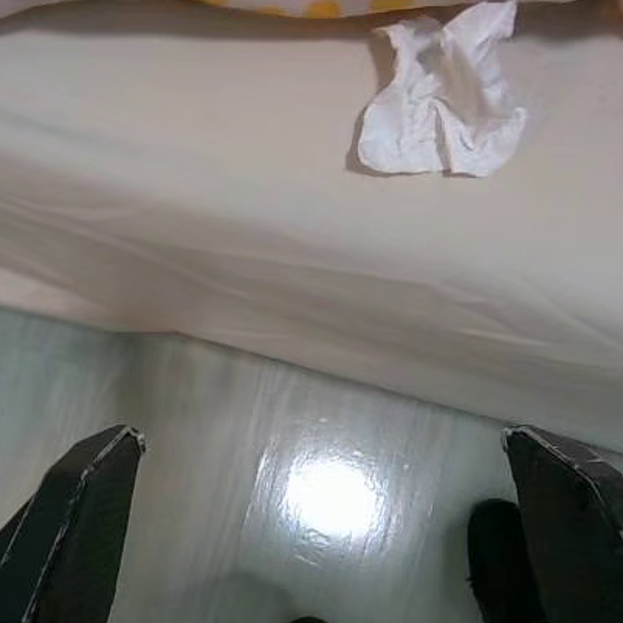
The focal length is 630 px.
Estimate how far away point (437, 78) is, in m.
0.260
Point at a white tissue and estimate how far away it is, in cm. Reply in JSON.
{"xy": [448, 115], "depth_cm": 26.1}
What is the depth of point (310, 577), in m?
0.636
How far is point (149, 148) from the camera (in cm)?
27.1
